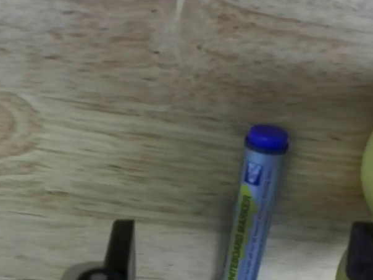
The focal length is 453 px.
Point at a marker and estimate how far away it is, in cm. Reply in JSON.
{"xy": [248, 230], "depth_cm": 21.5}
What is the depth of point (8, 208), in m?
0.221
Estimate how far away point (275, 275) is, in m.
0.244
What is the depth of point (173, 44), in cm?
18.4
